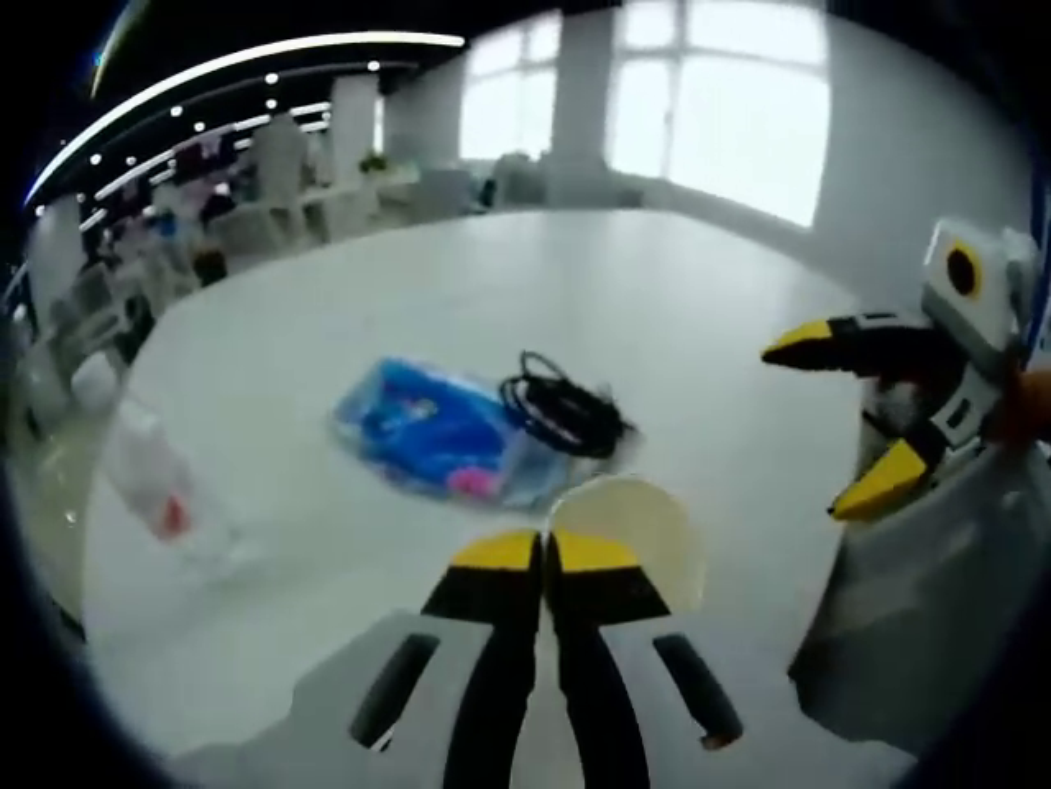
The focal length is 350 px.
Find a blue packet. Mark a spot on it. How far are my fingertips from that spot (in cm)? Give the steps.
Where the fingertips would meet: pixel (532, 521), depth ≈ 12.4 cm
Blue packet: pixel (436, 431), depth ≈ 26.0 cm
Forward = object depth - fingertip depth = 26.0 - 12.4 = 13.6 cm
Right of the fingertips ≈ -7.7 cm
Down from the fingertips ≈ -1.6 cm
Distance = √(forward² + right² + down²) = √(13.6² + (-7.7)² + (-1.6)²) = 15.7 cm
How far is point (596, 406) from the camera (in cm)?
31.5
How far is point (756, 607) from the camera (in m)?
0.174
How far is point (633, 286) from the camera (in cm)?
62.1
